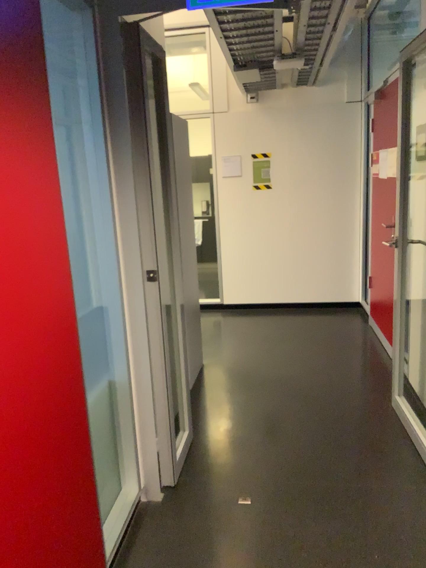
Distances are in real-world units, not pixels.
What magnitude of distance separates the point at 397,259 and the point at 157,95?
1.86 metres

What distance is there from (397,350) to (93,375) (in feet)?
6.96

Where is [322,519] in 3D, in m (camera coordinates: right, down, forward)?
(0.47, 1.04, 2.05)

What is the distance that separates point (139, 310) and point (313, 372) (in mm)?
1901

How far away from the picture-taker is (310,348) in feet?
13.4

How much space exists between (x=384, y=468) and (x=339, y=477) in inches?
9.7

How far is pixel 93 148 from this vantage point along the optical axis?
191 centimetres

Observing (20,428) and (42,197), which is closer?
(20,428)

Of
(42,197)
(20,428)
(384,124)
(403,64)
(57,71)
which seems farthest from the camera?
(384,124)

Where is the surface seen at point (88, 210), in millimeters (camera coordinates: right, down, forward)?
(-504, -274, 1947)

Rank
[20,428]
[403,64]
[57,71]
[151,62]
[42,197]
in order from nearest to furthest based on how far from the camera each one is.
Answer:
[20,428]
[42,197]
[57,71]
[151,62]
[403,64]

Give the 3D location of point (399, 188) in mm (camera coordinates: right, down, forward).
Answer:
(1086, -517, 2760)

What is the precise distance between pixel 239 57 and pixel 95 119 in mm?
1856

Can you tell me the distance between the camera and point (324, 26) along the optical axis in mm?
3004

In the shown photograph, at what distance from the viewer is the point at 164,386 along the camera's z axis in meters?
2.27

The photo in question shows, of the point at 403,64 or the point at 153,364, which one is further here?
the point at 403,64

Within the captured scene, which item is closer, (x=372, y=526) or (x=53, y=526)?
(x=53, y=526)

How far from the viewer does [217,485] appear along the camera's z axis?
231cm

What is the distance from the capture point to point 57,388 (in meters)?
1.42

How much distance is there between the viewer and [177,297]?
103 inches

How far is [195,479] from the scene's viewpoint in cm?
237

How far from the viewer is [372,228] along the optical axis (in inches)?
150

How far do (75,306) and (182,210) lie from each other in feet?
4.32
